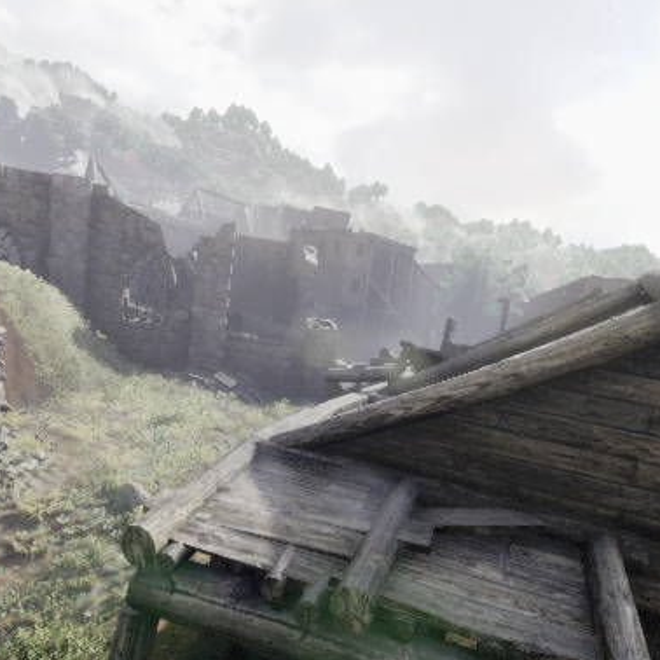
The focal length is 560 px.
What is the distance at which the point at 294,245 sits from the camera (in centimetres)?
3753

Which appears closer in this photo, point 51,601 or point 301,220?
point 51,601

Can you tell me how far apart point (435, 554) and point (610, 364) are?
2.71 m

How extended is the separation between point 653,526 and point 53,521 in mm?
10103

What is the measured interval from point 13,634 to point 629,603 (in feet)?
27.4

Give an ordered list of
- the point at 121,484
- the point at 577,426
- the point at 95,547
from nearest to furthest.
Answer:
the point at 577,426 → the point at 95,547 → the point at 121,484

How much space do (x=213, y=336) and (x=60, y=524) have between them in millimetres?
13246

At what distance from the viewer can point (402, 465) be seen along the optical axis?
6.78 metres

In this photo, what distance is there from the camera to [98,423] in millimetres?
14993

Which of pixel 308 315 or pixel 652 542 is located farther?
pixel 308 315

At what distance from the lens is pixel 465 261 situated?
206ft

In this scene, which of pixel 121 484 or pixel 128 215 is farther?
pixel 128 215

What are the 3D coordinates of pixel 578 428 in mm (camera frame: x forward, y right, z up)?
(5990, 2740, -1105)

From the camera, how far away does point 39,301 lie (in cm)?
1701

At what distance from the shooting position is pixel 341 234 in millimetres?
45314

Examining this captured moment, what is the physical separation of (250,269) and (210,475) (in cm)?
3679

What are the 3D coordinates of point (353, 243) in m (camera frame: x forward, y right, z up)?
(44.86, 1.88, 6.37)

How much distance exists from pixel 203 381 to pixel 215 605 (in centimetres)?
1697

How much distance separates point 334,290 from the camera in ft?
149

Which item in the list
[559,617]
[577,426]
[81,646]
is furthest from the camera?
[81,646]

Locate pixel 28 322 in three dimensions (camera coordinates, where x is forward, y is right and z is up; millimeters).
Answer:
(15818, -8299, 106)

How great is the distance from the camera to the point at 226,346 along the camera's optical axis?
23.6m

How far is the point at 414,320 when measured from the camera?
52.1 metres
